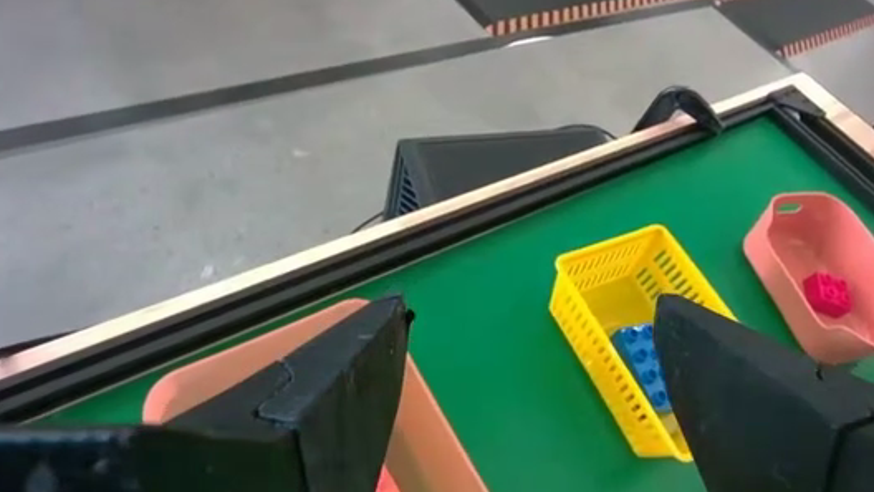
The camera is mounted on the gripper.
### Suppose the image were accidentally flipped top-to-bottom. On which side of centre would the yellow basket @ (636,267) then be, right or left?
right

### If this photo were cut into a left photo and a right photo, which one, left or right, would the yellow basket @ (636,267) mostly fit into?
right

### If the picture stays fixed, which way must the frame move to put the small blue block @ (633,340) in the centre, left or right?
right

